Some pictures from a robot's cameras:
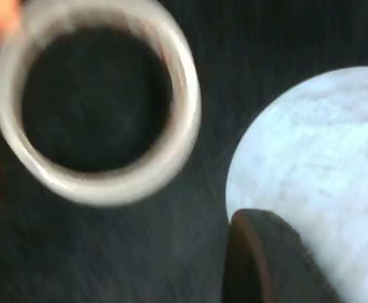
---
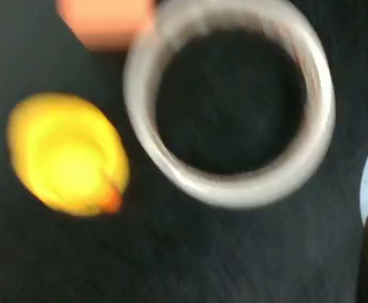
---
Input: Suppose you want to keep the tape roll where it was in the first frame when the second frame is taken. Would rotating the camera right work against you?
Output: no
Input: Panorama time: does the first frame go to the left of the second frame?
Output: no
